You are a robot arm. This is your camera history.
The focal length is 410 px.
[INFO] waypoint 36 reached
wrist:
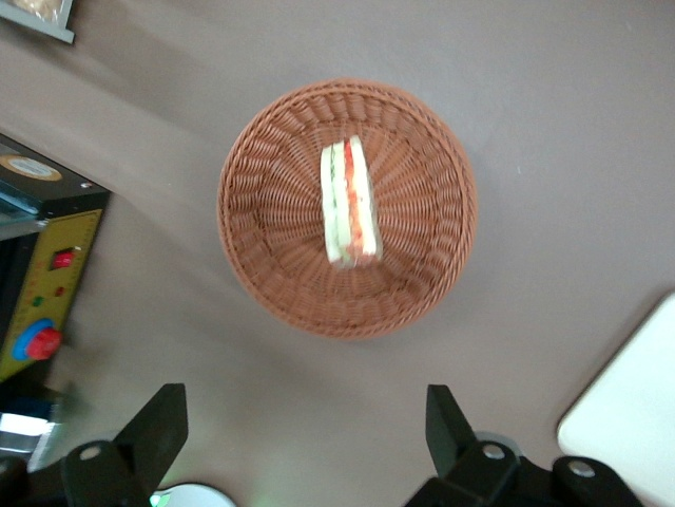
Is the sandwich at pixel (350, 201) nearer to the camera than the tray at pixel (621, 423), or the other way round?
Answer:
sandwich
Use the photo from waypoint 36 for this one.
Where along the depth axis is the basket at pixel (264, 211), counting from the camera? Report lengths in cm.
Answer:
51.1
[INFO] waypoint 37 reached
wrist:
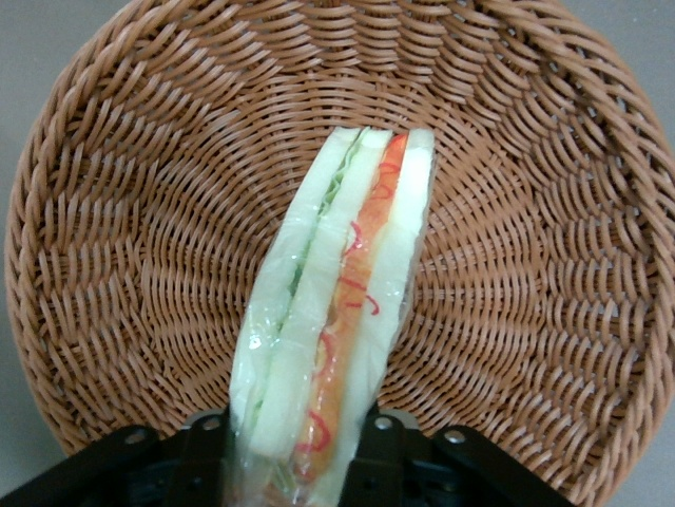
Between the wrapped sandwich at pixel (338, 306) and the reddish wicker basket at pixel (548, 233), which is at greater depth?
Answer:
reddish wicker basket
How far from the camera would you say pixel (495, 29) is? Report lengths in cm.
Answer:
15.8
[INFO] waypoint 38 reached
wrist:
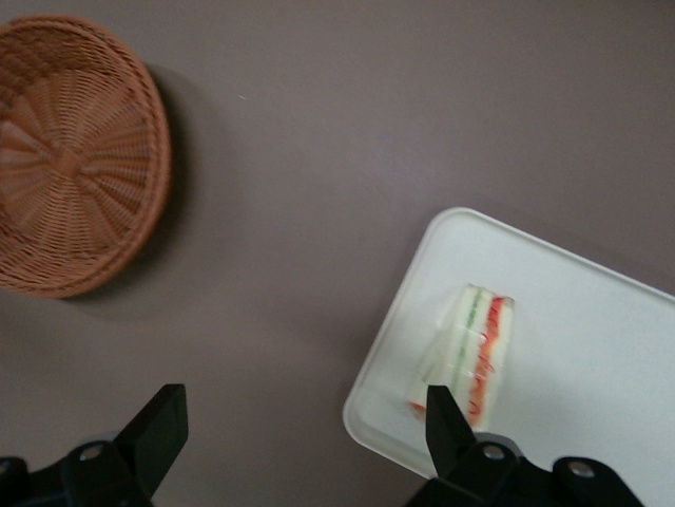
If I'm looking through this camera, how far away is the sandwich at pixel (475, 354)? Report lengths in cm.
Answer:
36.1
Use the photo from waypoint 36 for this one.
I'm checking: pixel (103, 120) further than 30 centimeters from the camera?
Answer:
Yes
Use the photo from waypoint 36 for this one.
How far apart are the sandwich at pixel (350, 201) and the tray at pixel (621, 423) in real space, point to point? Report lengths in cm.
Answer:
48.5
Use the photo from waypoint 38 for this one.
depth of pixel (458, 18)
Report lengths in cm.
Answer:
40.3
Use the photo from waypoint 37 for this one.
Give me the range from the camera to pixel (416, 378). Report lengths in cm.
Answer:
21.9
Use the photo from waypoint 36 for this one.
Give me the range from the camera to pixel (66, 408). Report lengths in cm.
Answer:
62.6
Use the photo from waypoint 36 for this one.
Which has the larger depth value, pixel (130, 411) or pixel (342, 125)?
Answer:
pixel (130, 411)
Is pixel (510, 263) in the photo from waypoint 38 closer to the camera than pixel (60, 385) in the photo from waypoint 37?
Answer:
No
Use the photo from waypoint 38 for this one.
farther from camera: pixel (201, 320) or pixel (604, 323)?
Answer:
pixel (201, 320)
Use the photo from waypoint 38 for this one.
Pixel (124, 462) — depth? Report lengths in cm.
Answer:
10.7
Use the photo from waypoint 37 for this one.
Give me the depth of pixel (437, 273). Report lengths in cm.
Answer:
20.8
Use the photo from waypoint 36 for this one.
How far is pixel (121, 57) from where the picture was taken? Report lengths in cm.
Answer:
48.8
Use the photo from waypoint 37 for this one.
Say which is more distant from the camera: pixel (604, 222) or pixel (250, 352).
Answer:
pixel (604, 222)
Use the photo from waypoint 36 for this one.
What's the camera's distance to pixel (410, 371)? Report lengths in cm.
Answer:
56.3
